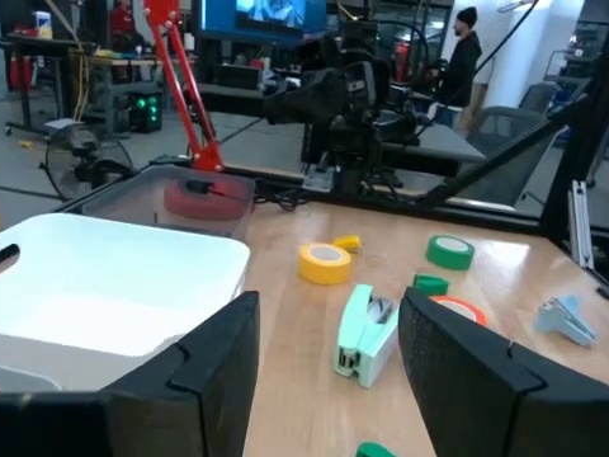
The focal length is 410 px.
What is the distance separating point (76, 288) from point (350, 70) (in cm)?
42.1

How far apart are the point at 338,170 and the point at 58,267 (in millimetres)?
503

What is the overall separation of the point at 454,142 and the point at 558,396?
1.181 meters

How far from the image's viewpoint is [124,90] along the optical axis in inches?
166.74

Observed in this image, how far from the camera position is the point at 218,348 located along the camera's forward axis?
0.236 feet

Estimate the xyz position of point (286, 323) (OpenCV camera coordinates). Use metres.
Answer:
(-0.018, 0.091, 0.393)

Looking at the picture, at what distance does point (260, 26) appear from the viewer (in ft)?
3.609

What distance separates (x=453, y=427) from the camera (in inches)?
3.09

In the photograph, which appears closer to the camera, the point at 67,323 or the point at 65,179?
the point at 67,323

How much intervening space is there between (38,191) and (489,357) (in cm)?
340.7

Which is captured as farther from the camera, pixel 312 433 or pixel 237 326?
pixel 312 433

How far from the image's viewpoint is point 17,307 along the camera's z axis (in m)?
0.330

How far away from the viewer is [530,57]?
14.672ft

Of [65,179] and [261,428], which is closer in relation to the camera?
[261,428]

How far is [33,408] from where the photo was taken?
0.113 feet

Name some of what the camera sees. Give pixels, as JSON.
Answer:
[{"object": "person", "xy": [462, 57]}]

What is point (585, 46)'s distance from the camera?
14.194 ft

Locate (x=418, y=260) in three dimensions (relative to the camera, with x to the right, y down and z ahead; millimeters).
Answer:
(155, 44, 568)
